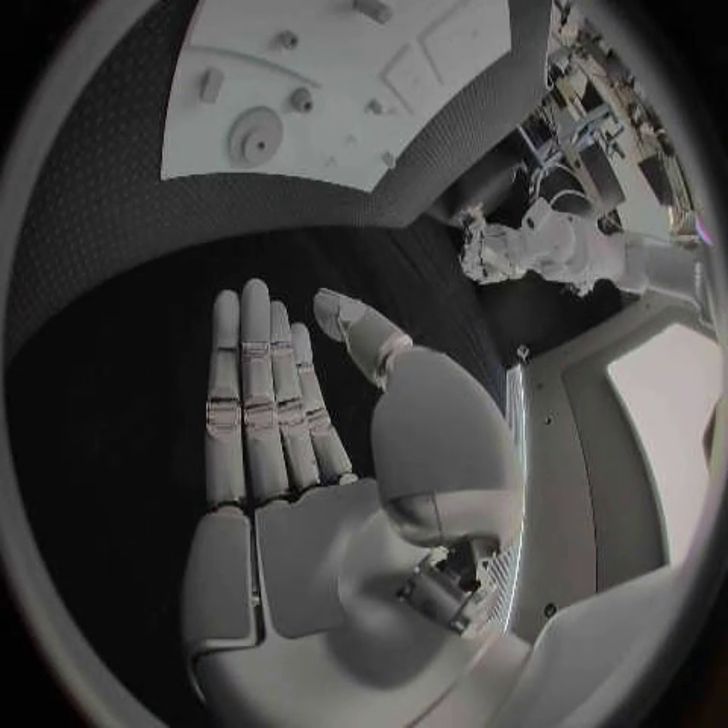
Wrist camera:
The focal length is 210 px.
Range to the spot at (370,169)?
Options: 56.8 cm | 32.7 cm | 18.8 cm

32.7 cm

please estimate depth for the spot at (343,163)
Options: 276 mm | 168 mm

276 mm

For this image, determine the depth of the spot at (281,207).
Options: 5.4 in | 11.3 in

11.3 in

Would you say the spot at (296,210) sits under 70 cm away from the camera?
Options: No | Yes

Yes

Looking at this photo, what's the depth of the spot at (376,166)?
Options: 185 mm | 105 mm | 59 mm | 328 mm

328 mm

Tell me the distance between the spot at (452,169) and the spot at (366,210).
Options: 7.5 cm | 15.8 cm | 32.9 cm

32.9 cm

